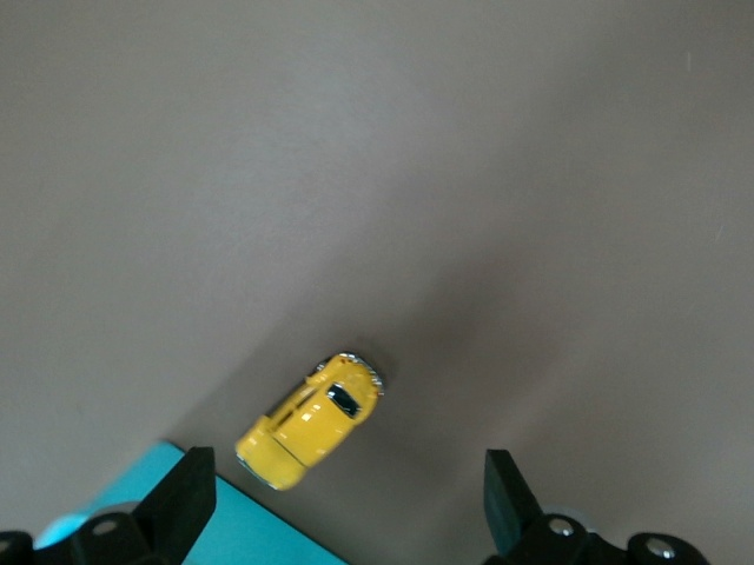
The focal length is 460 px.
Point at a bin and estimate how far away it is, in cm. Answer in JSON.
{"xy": [236, 524], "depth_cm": 27.9}
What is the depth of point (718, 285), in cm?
31.2
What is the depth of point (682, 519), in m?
0.337
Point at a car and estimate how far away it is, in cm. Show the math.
Location: (309, 420)
Edges: (254, 473), (368, 366)
Span in pixels = √((368 − 254)² + (473 − 366)²) = 156 px
Physical span ≈ 9.5 cm
Depth = focal length × physical span / span in pixels = 460 × 9.5 / 156 = 28.0 cm
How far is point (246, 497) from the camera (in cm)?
30.4
